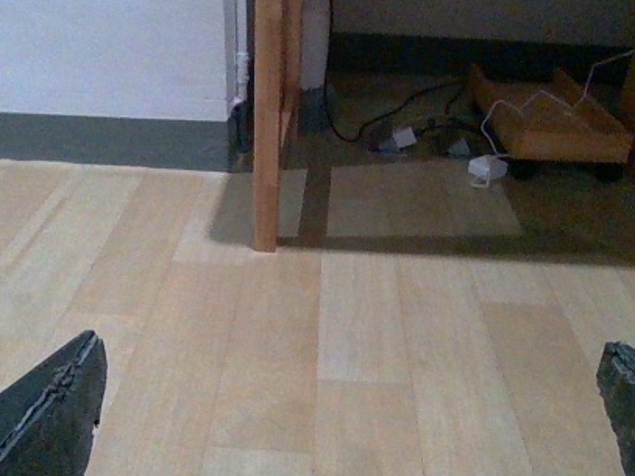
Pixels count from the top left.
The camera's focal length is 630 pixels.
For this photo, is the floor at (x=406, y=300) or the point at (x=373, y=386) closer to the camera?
point at (x=373, y=386)
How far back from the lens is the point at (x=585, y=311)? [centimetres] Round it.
95
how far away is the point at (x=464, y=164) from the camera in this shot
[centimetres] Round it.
137
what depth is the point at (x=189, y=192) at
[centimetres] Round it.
120
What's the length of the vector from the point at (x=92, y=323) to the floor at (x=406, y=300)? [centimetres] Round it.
46
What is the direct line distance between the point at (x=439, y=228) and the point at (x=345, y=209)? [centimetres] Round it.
17
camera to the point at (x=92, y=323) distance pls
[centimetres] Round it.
86
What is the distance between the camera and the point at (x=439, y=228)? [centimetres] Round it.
113
